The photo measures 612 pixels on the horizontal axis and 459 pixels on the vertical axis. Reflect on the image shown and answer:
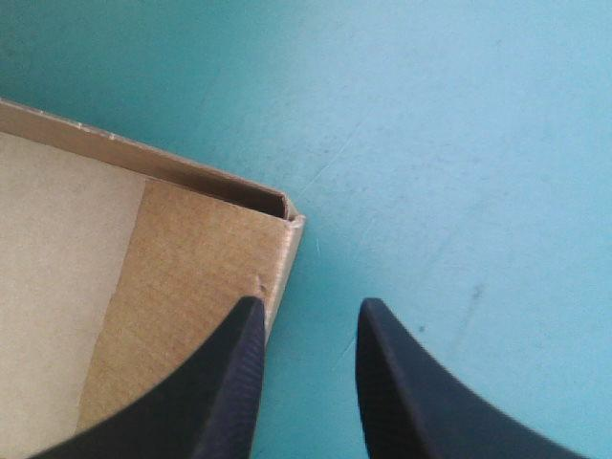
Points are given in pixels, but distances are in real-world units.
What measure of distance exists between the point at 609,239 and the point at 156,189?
0.257 meters

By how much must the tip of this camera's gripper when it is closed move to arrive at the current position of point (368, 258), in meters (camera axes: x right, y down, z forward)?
(0.035, -0.002, 0.151)

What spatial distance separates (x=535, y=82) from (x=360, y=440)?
0.228m

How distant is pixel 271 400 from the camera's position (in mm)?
271

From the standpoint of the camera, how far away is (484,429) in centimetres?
6.7

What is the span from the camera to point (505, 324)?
0.887 feet

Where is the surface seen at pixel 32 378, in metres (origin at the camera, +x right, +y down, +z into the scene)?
(-0.154, 0.097, 0.270)

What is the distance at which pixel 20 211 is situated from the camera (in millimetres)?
274

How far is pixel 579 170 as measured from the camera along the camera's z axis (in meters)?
0.273

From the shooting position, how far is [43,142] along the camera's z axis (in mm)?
272

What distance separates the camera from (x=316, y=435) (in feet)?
0.886

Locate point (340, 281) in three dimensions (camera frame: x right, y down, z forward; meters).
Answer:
(0.021, 0.043, 0.273)

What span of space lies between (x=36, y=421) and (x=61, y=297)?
0.071 m

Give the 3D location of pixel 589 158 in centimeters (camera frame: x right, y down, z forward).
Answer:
(16.3, -2.8, 27.3)

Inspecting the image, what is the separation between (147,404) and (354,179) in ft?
0.703

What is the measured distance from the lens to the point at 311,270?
0.273 meters

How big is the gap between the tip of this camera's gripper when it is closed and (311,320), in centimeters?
15.4

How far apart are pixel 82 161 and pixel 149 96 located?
54 mm

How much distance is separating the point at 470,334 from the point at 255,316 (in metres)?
0.202

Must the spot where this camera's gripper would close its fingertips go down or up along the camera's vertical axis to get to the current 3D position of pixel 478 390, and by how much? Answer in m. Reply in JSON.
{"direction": "down", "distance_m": 0.071}

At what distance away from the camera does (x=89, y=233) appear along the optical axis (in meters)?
0.273

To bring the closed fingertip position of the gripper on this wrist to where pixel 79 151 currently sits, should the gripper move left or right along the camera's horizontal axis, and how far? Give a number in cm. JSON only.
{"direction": "left", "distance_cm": 12.5}
